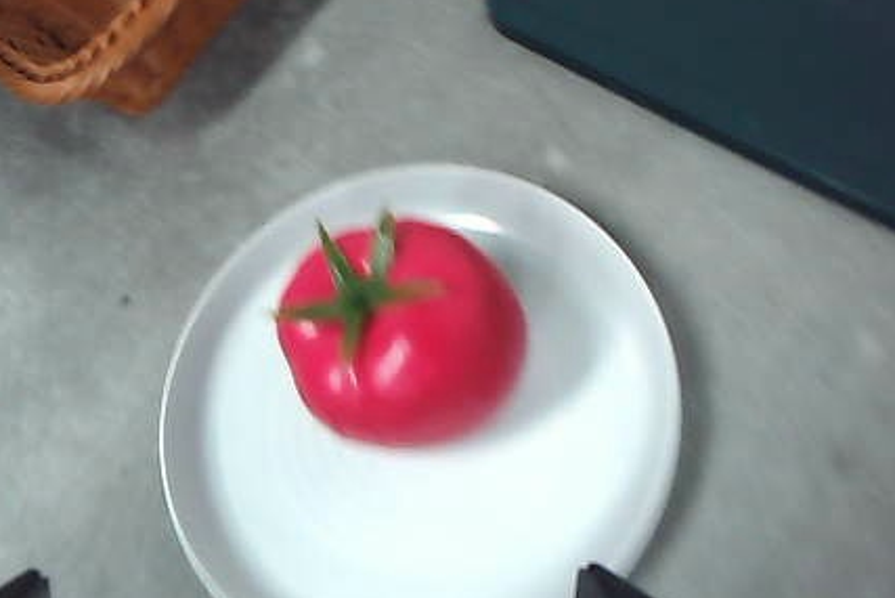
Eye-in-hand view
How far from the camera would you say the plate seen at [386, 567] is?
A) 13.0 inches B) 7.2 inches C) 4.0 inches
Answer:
A
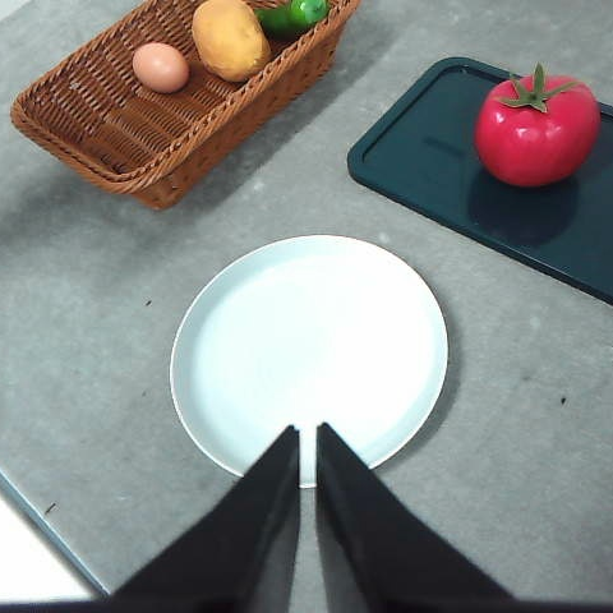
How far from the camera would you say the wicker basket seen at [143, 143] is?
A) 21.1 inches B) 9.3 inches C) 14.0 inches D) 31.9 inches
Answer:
A
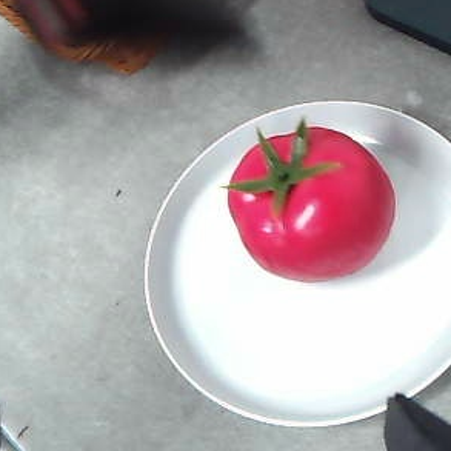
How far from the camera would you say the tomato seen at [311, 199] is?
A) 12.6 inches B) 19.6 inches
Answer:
A
